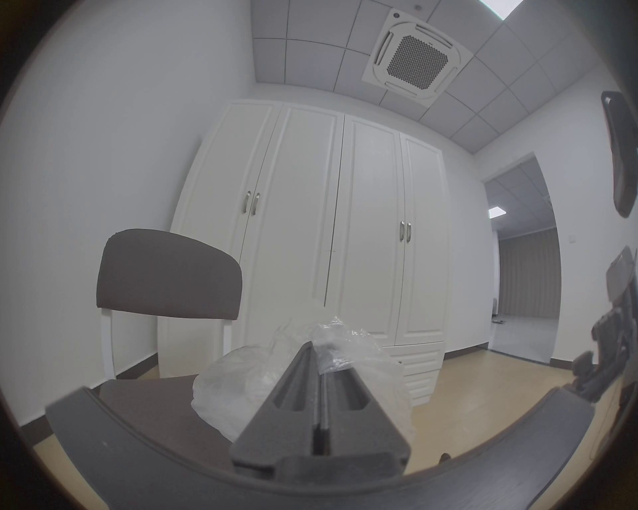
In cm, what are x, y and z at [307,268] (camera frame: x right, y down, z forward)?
(-5.2, 5.4, 76.3)

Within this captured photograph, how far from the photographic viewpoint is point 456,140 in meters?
1.875

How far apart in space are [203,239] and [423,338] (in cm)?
124.7

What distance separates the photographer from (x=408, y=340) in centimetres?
80.4

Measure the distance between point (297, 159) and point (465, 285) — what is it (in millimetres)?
2115

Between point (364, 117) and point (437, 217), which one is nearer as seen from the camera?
point (437, 217)

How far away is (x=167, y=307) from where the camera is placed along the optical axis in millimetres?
320

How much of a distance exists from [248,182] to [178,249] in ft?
1.736

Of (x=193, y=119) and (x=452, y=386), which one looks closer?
(x=193, y=119)

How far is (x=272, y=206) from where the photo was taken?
769mm

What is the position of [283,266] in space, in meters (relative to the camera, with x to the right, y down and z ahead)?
(-0.154, 0.045, 0.747)

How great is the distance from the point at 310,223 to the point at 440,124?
102.26 inches

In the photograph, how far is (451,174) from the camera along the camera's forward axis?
1.765 m

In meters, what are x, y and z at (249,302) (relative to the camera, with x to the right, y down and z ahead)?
(-0.301, 0.202, 0.704)

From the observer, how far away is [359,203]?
0.843 m

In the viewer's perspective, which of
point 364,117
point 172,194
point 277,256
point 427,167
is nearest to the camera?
point 277,256

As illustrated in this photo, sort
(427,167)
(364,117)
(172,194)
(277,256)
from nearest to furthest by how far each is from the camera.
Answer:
1. (277,256)
2. (172,194)
3. (427,167)
4. (364,117)

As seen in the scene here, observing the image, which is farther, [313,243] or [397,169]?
[397,169]

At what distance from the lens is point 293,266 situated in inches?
29.67

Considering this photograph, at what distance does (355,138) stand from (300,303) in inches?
38.27

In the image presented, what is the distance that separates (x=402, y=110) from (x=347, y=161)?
6.135ft

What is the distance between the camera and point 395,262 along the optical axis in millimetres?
840

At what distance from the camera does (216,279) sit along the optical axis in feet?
1.429
